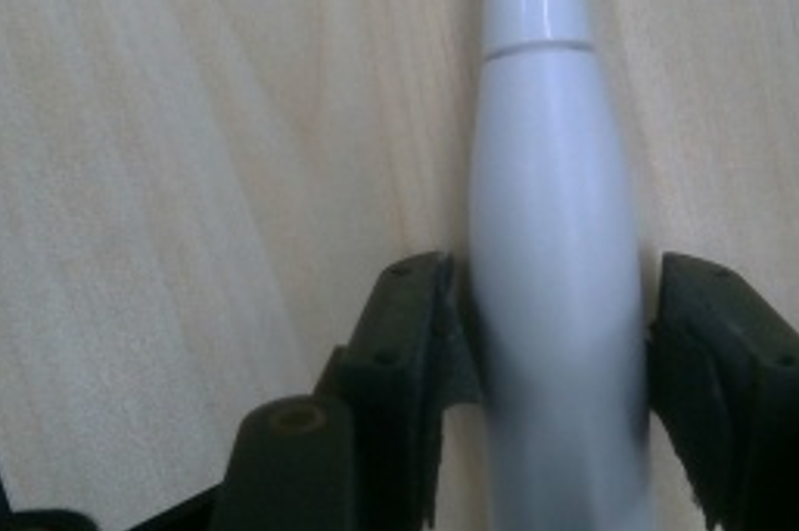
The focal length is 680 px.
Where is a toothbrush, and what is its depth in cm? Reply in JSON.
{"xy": [551, 237], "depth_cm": 8.5}
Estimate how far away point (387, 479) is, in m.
0.070
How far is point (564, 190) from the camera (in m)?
0.085
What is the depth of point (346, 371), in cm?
6.8
